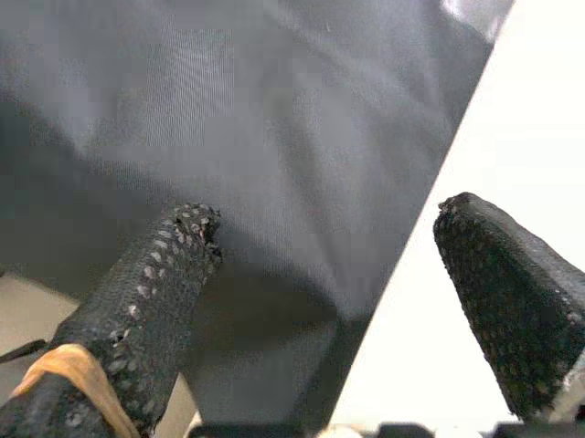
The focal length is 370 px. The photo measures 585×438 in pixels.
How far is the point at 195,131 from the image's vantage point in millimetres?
138

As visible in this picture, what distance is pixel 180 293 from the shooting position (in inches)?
3.02

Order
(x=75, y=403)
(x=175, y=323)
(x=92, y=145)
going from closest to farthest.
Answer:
(x=75, y=403) < (x=175, y=323) < (x=92, y=145)

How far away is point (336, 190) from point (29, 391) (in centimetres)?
11.9

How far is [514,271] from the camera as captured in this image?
0.07 meters

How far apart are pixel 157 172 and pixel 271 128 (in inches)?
1.90

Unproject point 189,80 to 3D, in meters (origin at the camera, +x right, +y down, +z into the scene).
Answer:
(-0.040, -0.052, 0.142)

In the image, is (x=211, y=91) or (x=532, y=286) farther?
(x=211, y=91)

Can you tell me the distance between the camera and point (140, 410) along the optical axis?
0.06 m

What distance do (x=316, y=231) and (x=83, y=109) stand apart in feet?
0.31

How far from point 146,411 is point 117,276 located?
0.02 m

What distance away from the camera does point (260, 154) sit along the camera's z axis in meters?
0.14

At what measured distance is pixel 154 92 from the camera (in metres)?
0.14

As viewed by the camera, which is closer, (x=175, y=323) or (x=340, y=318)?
(x=175, y=323)

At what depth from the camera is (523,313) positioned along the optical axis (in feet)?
0.21

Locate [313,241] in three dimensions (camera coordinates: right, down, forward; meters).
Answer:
(0.008, 0.010, 0.143)

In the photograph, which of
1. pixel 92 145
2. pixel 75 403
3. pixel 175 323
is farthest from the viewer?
pixel 92 145

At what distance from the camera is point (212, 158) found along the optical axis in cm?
13.7

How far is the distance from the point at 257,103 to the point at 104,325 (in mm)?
113

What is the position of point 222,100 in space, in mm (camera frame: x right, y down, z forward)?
(-28, -45, 145)

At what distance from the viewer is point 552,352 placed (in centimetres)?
5.9
